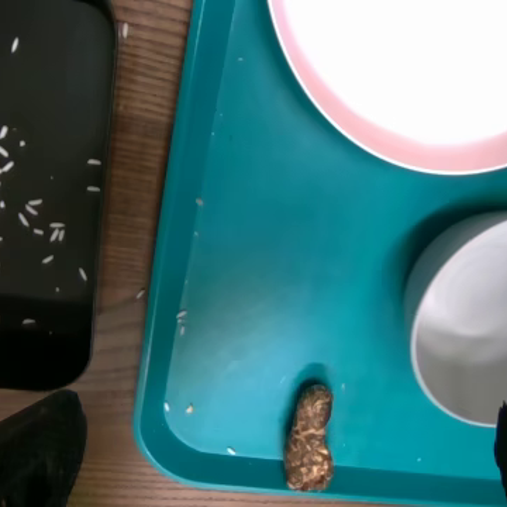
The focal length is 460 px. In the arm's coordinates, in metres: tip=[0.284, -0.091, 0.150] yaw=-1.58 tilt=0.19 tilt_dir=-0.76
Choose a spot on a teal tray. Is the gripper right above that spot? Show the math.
Teal tray: pixel (299, 223)
Going straight down, the gripper lands at: (253, 226)
Error right in the picture ≈ 0.025 m
Error up in the picture ≈ 0.001 m
Picture right, in the arm's axes = (cos(yaw), sin(yaw)) = (cos(-1.58), sin(-1.58)) = (-0.009, -1.000)
Picture up, in the arm's axes = (-sin(yaw), cos(yaw)) = (1.000, -0.009)
Move = error right · picture right + error up · picture up = 0.025 · (-0.009, -1.000) + 0.001 · (1.000, -0.009) = (0.001, -0.025) m
Target = tip + move = (0.284, -0.091) + (0.001, -0.025) = (0.285, -0.116) m
Distance to move = √(0.001² + (-0.025)²) = 0.025 m
Lined up (within 0.02 m)? 0.025 ≥ 0.02, so no
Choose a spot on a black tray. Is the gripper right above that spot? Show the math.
Black tray: pixel (48, 99)
Going straight down, the gripper lands at: (253, 226)
Error right in the picture ≈ -0.094 m
Error up in the picture ≈ 0.064 m
Picture right, in the arm's axes = (cos(yaw), sin(yaw)) = (cos(-1.58), sin(-1.58)) = (-0.009, -1.000)
Picture up, in the arm's axes = (-sin(yaw), cos(yaw)) = (1.000, -0.009)
Move = error right · picture right + error up · picture up = -0.094 · (-0.009, -1.000) + 0.064 · (1.000, -0.009) = (0.065, 0.093) m
Target = tip + move = (0.284, -0.091) + (0.065, 0.093) = (0.349, 0.002) m
Distance to move = √(0.065² + 0.093²) = 0.113 m
Lined up (within 0.02 m)? 0.113 ≥ 0.02, so no
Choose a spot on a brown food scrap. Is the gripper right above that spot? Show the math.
Brown food scrap: pixel (309, 466)
Going straight down, the gripper lands at: (253, 226)
Error right in the picture ≈ 0.029 m
Error up in the picture ≈ -0.141 m
Picture right, in the arm's axes = (cos(yaw), sin(yaw)) = (cos(-1.58), sin(-1.58)) = (-0.009, -1.000)
Picture up, in the arm's axes = (-sin(yaw), cos(yaw)) = (1.000, -0.009)
Move = error right · picture right + error up · picture up = 0.029 · (-0.009, -1.000) + (-0.141) · (1.000, -0.009) = (-0.141, -0.028) m
Target = tip + move = (0.284, -0.091) + (-0.141, -0.028) = (0.143, -0.119) m
Distance to move = √((-0.141)² + (-0.028)²) = 0.144 m
Lined up (within 0.02 m)? 0.144 ≥ 0.02, so no
